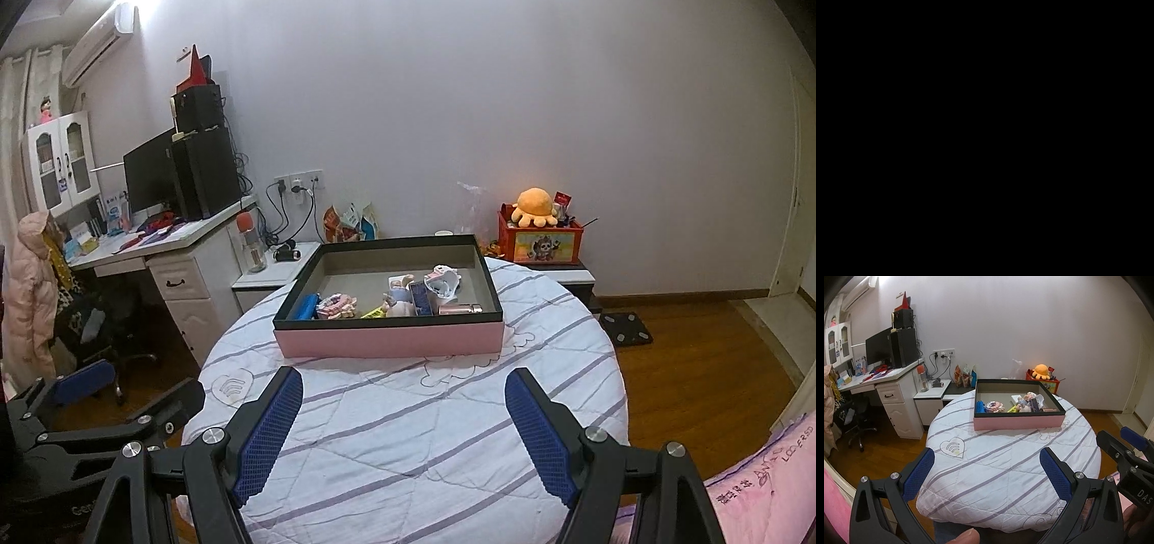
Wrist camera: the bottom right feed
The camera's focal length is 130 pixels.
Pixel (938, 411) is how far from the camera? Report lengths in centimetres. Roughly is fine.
118 centimetres
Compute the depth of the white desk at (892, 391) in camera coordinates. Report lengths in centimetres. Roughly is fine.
86 centimetres
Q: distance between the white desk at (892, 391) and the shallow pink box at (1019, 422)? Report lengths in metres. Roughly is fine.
1.04 metres
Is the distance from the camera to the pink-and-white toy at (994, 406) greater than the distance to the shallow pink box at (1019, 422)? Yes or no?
Yes
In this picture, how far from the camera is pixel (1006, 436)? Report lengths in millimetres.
338 millimetres
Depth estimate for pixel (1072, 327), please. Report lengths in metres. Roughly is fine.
0.95 metres
